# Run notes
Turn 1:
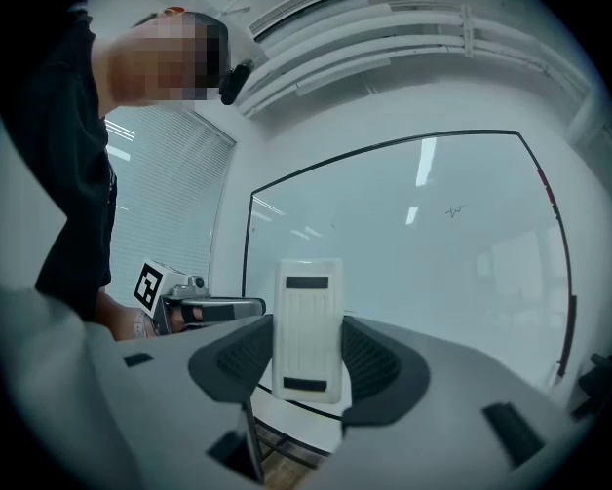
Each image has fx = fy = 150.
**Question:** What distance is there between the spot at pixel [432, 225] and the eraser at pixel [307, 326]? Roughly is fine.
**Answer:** Just about 38 centimeters.

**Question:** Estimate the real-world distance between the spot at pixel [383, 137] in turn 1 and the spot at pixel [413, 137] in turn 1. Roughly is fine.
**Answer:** I'd say 44 centimeters.

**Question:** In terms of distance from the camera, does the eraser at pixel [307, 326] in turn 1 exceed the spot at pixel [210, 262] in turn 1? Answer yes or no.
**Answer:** no

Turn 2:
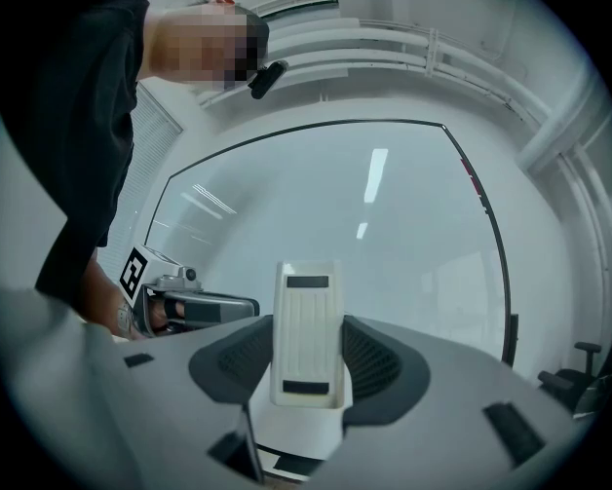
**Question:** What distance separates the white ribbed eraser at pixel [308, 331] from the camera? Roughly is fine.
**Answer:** The camera is 11 centimeters from the white ribbed eraser at pixel [308, 331].

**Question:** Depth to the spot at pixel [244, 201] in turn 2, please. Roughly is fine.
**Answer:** I'd estimate 38 centimeters.

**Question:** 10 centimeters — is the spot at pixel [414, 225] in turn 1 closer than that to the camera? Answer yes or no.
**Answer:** no

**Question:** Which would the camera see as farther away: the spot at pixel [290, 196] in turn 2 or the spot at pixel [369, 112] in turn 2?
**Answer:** The spot at pixel [369, 112] in turn 2 is farther.

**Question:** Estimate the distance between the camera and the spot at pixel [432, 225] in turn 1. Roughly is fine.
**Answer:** That's 29 centimeters.

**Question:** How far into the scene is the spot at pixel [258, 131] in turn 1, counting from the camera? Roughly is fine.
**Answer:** Approximately 109 centimeters.

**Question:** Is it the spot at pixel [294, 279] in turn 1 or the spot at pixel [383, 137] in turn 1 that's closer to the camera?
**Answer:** Pretty sure it's the spot at pixel [294, 279] in turn 1.

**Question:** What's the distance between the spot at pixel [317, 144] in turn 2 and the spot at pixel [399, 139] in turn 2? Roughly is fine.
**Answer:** Straight line: 23 centimeters.

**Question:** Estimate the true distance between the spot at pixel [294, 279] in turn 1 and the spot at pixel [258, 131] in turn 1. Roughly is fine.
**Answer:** Best guess: 150 centimeters.

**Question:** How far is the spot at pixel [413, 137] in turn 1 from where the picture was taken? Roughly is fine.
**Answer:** 32 centimeters.

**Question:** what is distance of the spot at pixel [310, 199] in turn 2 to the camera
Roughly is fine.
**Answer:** The spot at pixel [310, 199] in turn 2 sits about 33 centimeters away.

